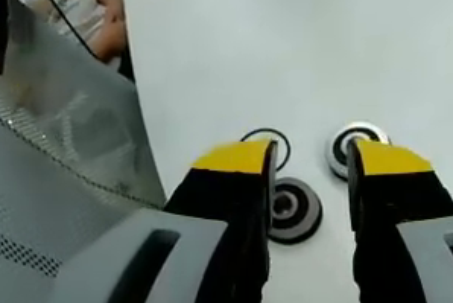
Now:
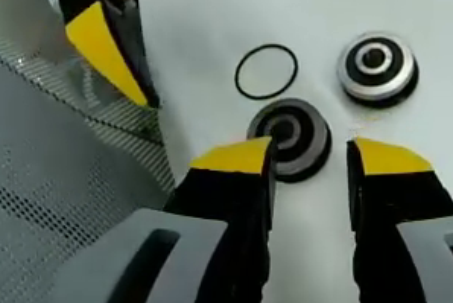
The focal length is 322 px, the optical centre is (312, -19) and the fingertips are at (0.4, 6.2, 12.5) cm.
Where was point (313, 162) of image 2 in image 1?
[308, 229]
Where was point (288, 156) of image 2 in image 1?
[285, 224]
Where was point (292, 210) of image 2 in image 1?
[286, 275]
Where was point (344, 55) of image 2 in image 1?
[331, 141]
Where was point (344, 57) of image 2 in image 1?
[331, 142]
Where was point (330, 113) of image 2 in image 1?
[321, 190]
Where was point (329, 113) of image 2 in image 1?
[320, 190]
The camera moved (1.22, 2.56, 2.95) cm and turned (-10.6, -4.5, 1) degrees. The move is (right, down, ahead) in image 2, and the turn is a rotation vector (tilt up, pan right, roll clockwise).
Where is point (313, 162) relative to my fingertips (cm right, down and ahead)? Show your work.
In image 1: (308, 229)
Lens distortion: significant, but it mostly cancels in the depth
With the camera's turn undone = (308, 229) rotated by (10.6, 4.5, -1) degrees = (336, 145)
Disparity in x = 336 − 313 = 23 px
Pixels from centre = 336 − 312 = 24 px
Depth = (focal length × move right − pixels from centre × move ahead) ÷ disparity = (322 × 1.22 − 24 × 2.95) ÷ 23 = (392.84 − 70.8) ÷ 23 = 322.04 ÷ 23 = 14.0 cm
Right of the camera ≈ 0.1 cm
Down from the camera ≈ 8.9 cm
From the fingertips = (right, down, depth) − fingertips = (0.1, 8.9, 14.0) − (0.4, 6.2, 12.5) = (-0.3, 2.7, 1.5) cm
Is that point where the fingertips would close? no
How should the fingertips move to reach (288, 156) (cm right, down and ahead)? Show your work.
In image 1: (285, 224)
Lens distortion: significant, but it mostly cancels in the depth
With the camera's turn undone = (285, 224) rotated by (10.6, 4.5, -1) degrees = (315, 141)
Disparity in x = 315 − 288 = 27 px
Pixels from centre = 315 − 312 = 3 px
Depth = (focal length × move right − pixels from centre × move ahead) ÷ disparity = (322 × 1.22 − 3 × 2.95) ÷ 27 = (392.84 − 8.85) ÷ 27 = 383.99 ÷ 27 = 14.2 cm
Right of the camera ≈ -1.2 cm
Down from the camera ≈ 8.6 cm
From the fingertips = (right, down, depth) − fingertips = (-1.2, 8.6, 14.2) − (0.4, 6.2, 12.5) = (-1.6, 2.4, 1.7) cm
Is that point where the fingertips would close? no
